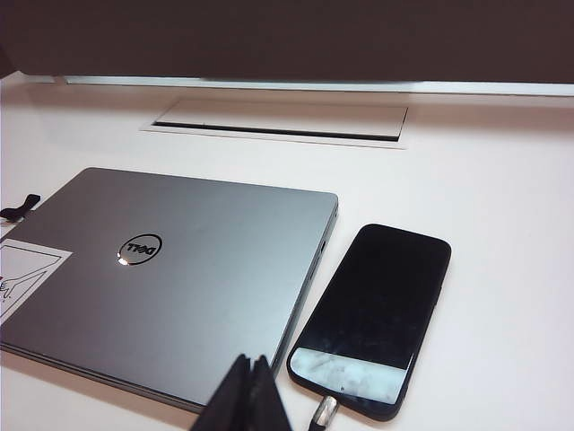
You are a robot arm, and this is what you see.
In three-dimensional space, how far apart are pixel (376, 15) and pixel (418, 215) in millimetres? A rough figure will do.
290

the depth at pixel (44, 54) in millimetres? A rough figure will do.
770

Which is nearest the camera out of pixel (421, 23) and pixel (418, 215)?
pixel (418, 215)

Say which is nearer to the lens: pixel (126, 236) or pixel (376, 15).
pixel (126, 236)

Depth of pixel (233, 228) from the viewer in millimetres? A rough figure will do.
386

